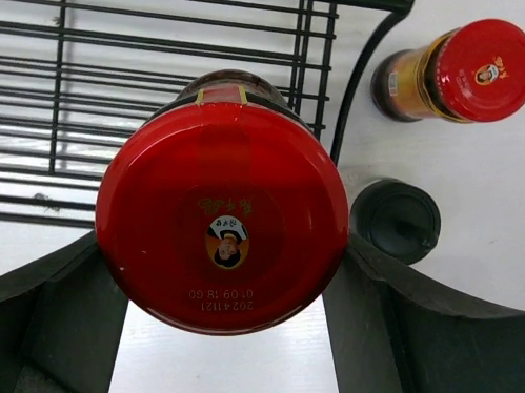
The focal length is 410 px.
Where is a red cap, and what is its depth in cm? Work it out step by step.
Location: (223, 183)
Edge pixels: (127, 296), (315, 139)
Apparent size = sqrt((315 - 127)^2 + (296 - 139)^2) = 245 px
Physical size: about 6.5 cm
Depth = focal length * physical size / apparent size = 410 * 6.5 / 245 = 10.9 cm
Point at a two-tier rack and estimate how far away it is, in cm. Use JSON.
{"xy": [107, 25], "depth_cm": 37.5}
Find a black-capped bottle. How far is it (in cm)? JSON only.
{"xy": [397, 223], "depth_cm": 29.7}
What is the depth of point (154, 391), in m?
0.417
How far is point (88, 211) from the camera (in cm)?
39.3
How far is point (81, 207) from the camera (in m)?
0.393
